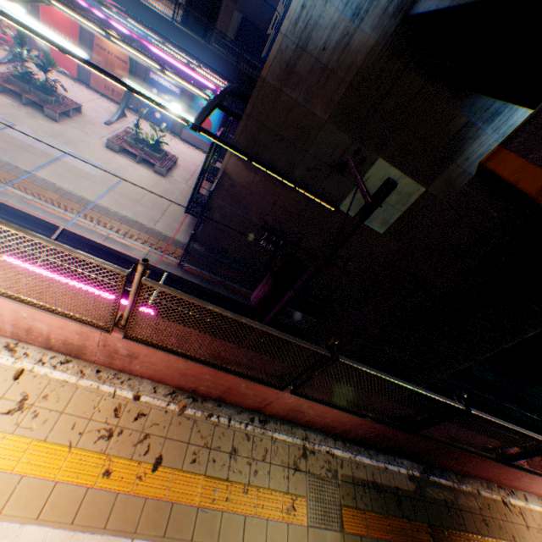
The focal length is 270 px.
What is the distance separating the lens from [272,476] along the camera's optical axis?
4.28 m

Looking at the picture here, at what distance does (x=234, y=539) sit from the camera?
140 inches

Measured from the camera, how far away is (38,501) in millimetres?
2961

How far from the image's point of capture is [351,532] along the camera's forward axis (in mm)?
4309

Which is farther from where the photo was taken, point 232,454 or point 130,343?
point 232,454

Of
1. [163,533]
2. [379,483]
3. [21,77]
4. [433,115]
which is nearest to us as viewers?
[163,533]

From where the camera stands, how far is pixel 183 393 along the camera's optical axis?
4.40 metres

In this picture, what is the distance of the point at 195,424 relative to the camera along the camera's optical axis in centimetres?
421

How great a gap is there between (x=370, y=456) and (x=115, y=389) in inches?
192

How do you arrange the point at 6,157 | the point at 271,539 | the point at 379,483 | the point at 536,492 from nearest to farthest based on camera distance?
1. the point at 271,539
2. the point at 379,483
3. the point at 536,492
4. the point at 6,157

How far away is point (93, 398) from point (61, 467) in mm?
803

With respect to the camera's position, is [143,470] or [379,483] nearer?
[143,470]

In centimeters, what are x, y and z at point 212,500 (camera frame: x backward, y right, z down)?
(-371, -81, 314)

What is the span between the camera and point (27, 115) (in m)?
16.1

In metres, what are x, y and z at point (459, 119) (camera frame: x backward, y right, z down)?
(-11.32, 7.87, -6.31)

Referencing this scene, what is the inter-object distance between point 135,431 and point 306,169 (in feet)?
40.2

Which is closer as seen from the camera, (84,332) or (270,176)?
(84,332)

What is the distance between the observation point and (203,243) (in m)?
16.3

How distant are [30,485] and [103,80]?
89.5ft

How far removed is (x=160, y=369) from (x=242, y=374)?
125cm

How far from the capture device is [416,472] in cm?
569

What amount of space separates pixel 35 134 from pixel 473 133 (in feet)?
73.7

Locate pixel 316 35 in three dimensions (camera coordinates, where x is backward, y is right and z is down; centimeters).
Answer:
(-990, 165, -858)
